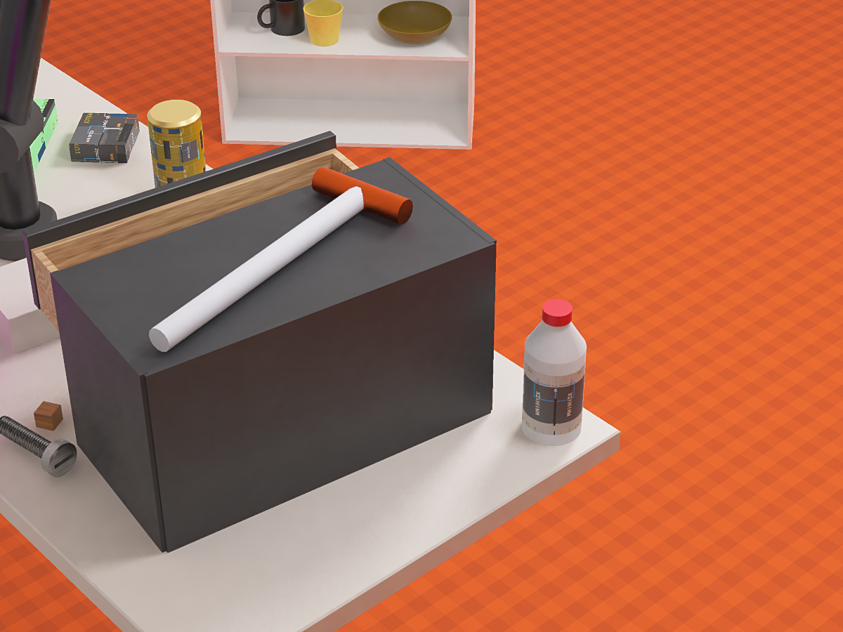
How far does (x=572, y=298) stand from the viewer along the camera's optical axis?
339.7 cm

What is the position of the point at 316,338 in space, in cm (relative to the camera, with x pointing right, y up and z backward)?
(-10.0, -2.2, -164.9)

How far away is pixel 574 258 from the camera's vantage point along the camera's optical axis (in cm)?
350.8

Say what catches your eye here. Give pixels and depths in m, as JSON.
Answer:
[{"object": "hammer", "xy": [284, 251], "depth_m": 1.676}, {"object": "can", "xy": [175, 141], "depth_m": 2.127}]

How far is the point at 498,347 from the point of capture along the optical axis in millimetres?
3266

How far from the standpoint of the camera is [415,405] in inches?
69.93

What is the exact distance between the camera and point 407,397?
176.3 cm

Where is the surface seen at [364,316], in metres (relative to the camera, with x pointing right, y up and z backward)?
(-0.055, 0.000, -1.670)

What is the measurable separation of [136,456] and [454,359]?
343mm

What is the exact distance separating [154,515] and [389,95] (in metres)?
2.468

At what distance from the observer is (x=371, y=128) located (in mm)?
3925

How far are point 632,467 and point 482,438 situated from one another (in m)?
1.215

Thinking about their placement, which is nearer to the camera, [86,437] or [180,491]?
[180,491]

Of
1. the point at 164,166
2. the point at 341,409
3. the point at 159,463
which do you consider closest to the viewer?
the point at 159,463

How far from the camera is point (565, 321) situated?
5.693 feet

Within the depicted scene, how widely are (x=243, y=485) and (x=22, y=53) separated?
0.588 m

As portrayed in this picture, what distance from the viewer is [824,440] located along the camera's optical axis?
3.042 m

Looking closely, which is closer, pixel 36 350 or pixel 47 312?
pixel 47 312
